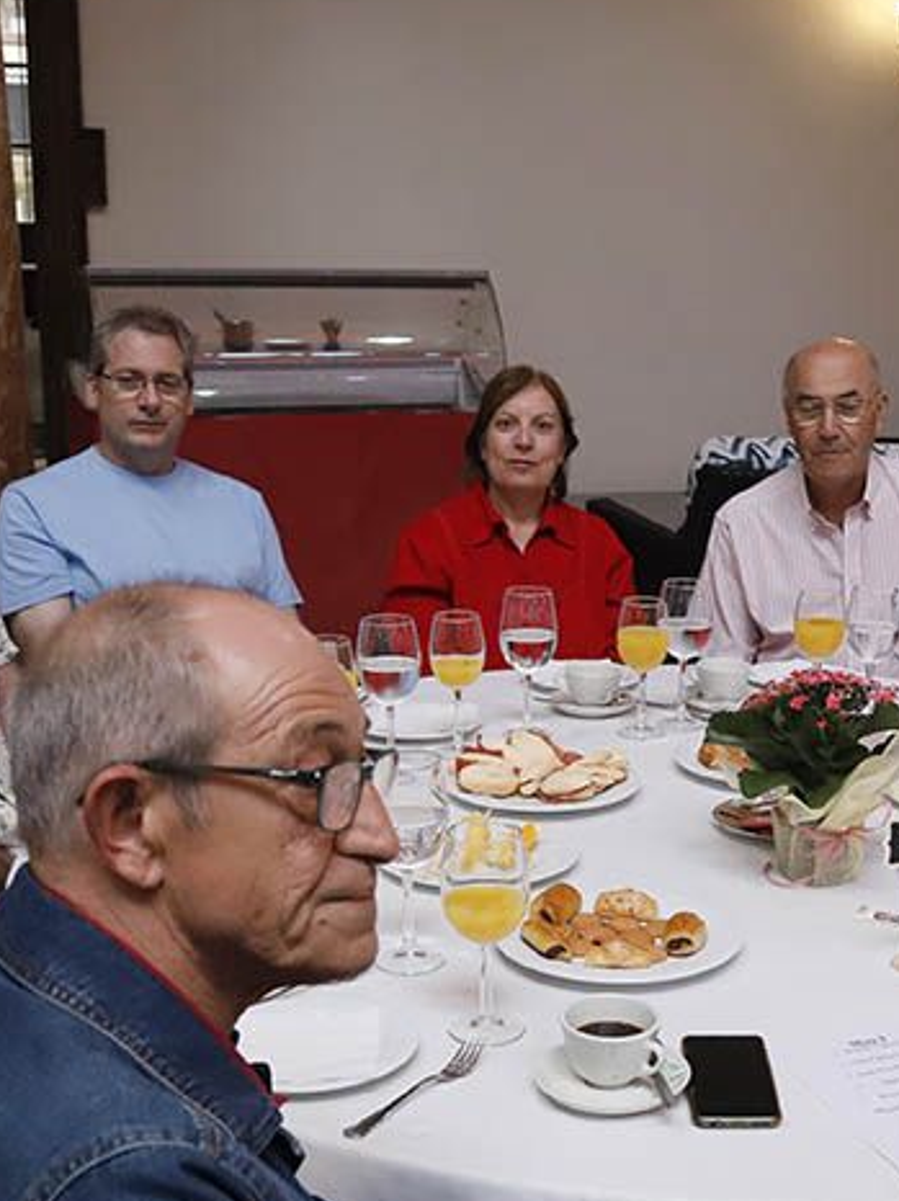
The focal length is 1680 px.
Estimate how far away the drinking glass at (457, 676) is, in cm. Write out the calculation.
Endpoints: (457, 609), (457, 745)
Physical size ≈ 19.8 cm
Apparent size = 745 - 609 = 136 px
Distance from the camera = focal length × physical size / apparent size = 1680 × 19.8 / 136 = 244.6 cm
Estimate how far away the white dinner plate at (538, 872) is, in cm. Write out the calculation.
Endpoints: (413, 881), (579, 858)
Physical size ≈ 19.6 cm
Apparent size = √((579 - 413)² + (881 - 858)²) = 168 px
Distance from the camera = focal length × physical size / apparent size = 1680 × 19.6 / 168 = 196.0 cm
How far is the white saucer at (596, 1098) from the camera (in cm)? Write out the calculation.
Endpoints: (534, 1071), (666, 1108)
Physical size ≈ 11.9 cm
Apparent size = √((666 - 534)² + (1108 - 1071)²) = 137 px
Distance from the camera = focal length × physical size / apparent size = 1680 × 11.9 / 137 = 145.9 cm
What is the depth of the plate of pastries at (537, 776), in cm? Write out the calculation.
Endpoints: (444, 772), (633, 772)
Physical size ≈ 25.1 cm
Apparent size = 633 - 444 = 189 px
Distance from the camera = focal length × physical size / apparent size = 1680 × 25.1 / 189 = 223.1 cm
